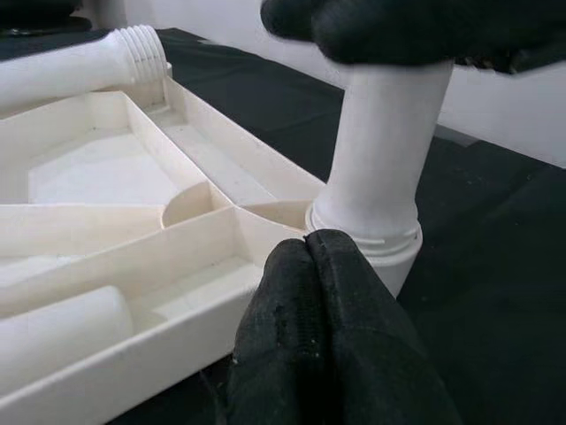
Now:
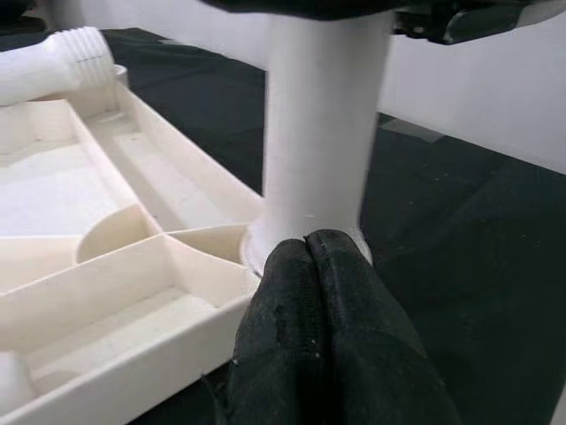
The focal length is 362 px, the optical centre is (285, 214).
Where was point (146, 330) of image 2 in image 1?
[215, 295]
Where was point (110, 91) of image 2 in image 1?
[158, 86]
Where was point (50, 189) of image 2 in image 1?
[113, 171]
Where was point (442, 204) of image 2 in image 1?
[479, 200]
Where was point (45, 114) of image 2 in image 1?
[103, 104]
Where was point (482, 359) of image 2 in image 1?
[525, 338]
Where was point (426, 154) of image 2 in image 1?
[461, 154]
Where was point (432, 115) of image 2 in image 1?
[466, 118]
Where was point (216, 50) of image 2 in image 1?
[251, 52]
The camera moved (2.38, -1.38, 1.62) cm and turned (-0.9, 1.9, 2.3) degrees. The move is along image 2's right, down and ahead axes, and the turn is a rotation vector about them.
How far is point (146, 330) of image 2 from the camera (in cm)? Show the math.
In image 1: (215, 295)
Lens distortion: small
Corrected for the turn = (215, 295) rotated by (0.9, -1.9, -2.3) degrees = (206, 293)
Disparity in x = 206 − 146 = 60 px
Pixels from centre = 206 − 285 = -79 px
Depth = (focal length × move right − pixels from centre × move ahead) / disparity = (362 × 2.38 − (-79) × 1.62) / 60 = (861.56 − (-127.98)) / 60 = 989.54 / 60 = 16.5 cm
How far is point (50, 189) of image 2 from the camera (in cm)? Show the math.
In image 1: (113, 171)
Lens distortion: small
Corrected for the turn = (113, 171) rotated by (0.9, -1.9, -2.3) degrees = (96, 172)
Disparity in x = 96 − 50 = 46 px
Pixels from centre = 96 − 285 = -189 px
Depth = (focal length × move right − pixels from centre × move ahead) / disparity = (362 × 2.38 − (-189) × 1.62) / 46 = (861.56 − (-306.18)) / 46 = 1167.74 / 46 = 25.4 cm
